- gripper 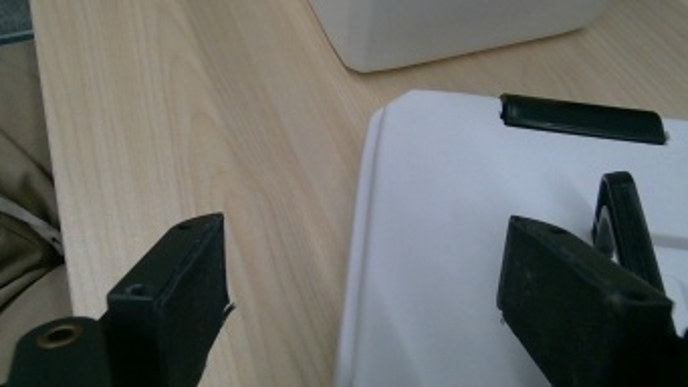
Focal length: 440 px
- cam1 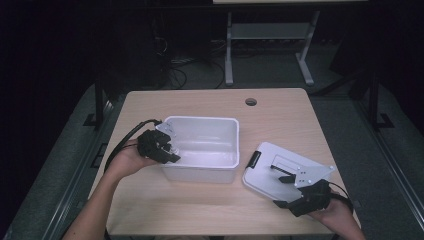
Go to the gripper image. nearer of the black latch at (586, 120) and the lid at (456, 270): The lid.
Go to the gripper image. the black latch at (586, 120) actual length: 6.7 centimetres.
